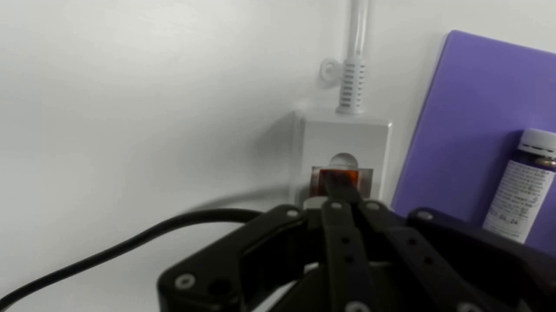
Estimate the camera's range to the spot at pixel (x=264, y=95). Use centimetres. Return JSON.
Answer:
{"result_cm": 19.4}
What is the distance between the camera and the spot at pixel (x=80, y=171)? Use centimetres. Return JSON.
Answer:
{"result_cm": 20.2}
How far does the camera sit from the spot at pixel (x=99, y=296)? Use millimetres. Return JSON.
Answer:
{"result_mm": 228}
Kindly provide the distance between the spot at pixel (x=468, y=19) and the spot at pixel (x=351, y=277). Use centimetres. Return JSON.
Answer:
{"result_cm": 18.0}
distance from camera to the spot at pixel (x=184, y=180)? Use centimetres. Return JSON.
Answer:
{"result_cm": 20.7}
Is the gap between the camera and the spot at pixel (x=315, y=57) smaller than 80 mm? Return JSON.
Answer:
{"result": false}
